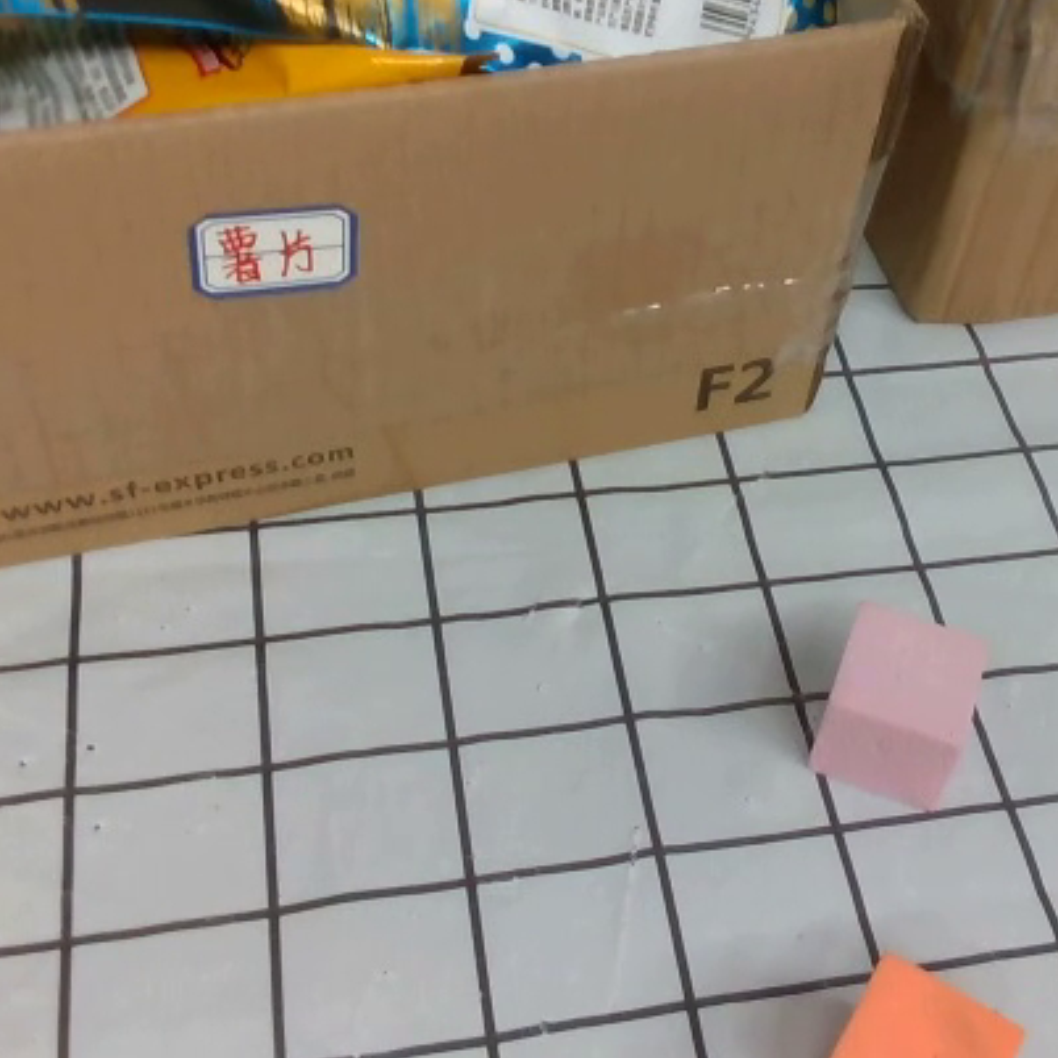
> I'm curious how wide the pink cube at (909, 680) is.
~3.4 centimetres.
> The orange block at (919, 1043) and the pink cube at (909, 680): which is further from the camera?
The pink cube.
> how long is the thing, the pink cube at (909, 680)
~4.8 centimetres.
